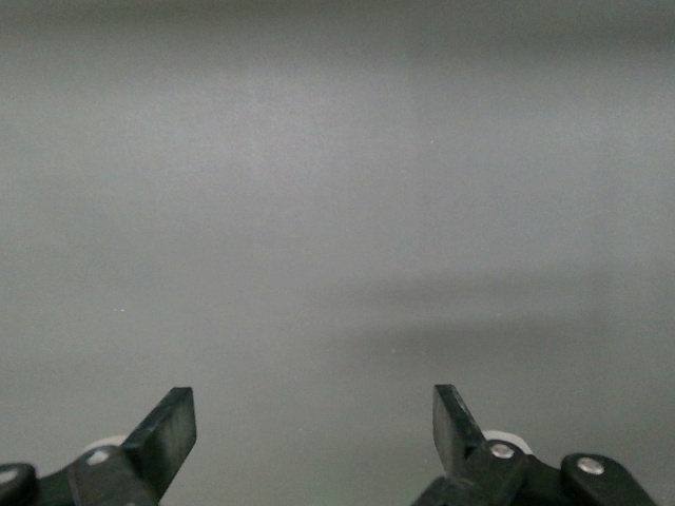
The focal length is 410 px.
the surface at column 534, row 58 → the surface at column 444, row 273 length - 298 millimeters
the surface at column 534, row 58 z distance from camera - 515 millimeters
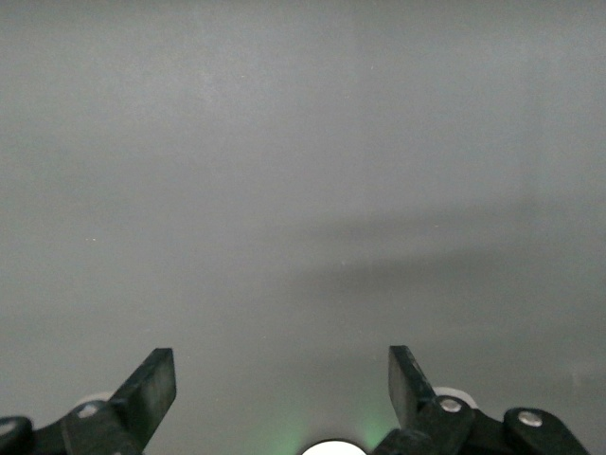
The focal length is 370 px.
the surface at column 26, row 36 → the surface at column 107, row 440 length - 602 millimeters
the surface at column 93, row 135 z distance from camera - 523 millimeters
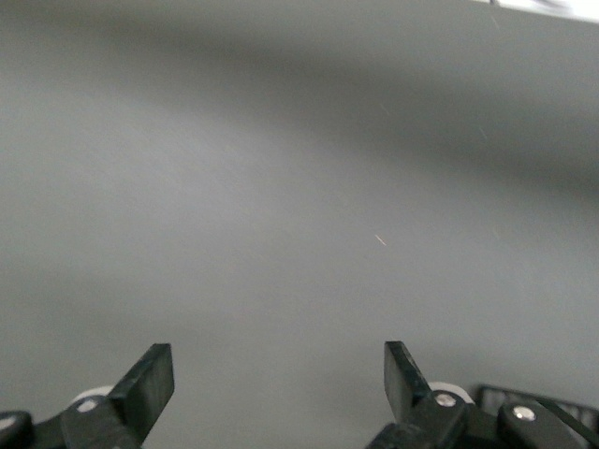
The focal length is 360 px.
the surface at column 405, row 91 → the surface at column 574, row 43 length - 196 millimeters
the surface at column 172, row 425 z distance from camera - 412 millimeters
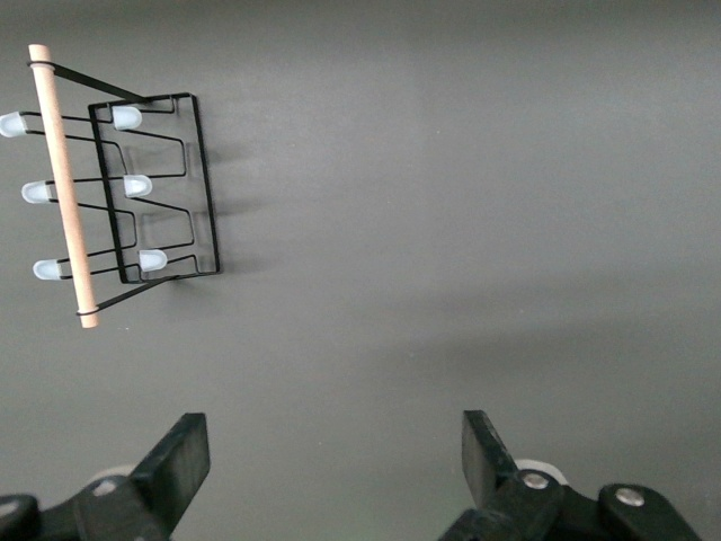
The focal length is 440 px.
the surface at column 257, row 91 → the surface at column 255, row 116 length - 29 millimeters
the surface at column 379, row 307 z distance from camera - 580 millimeters
